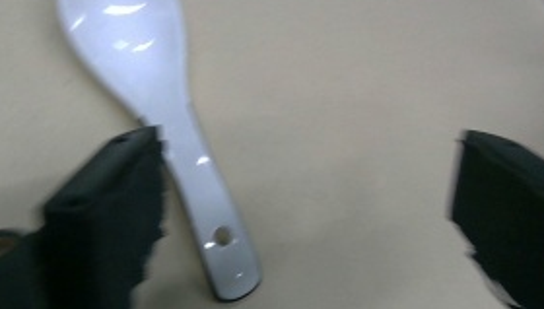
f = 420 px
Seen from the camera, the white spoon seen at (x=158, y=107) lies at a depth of sixteen centimetres.
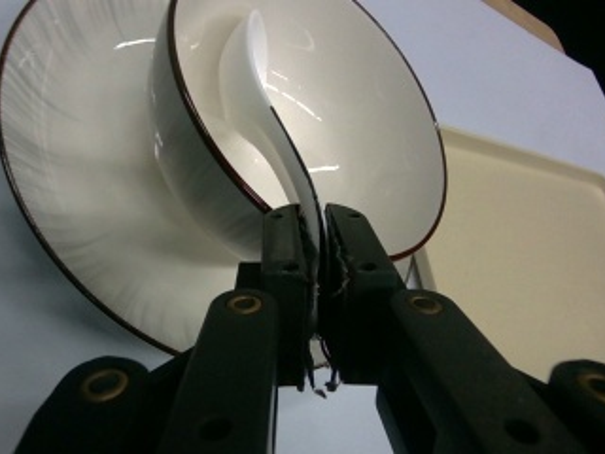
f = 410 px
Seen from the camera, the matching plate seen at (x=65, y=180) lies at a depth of thirteen centimetres.
